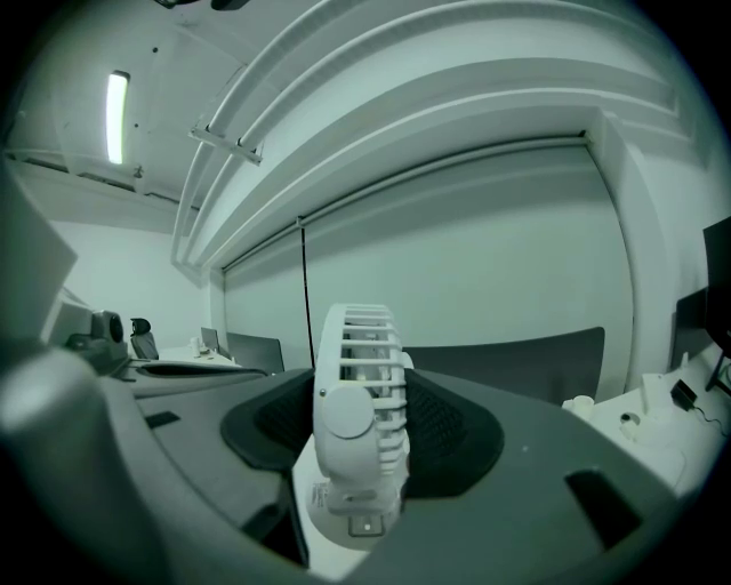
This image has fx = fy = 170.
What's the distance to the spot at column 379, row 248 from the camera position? 85.2 cm.
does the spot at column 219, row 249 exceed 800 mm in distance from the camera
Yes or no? Yes.
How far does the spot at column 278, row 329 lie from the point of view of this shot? 129.7 cm.
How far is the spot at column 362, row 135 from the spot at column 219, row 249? 199.0 cm.
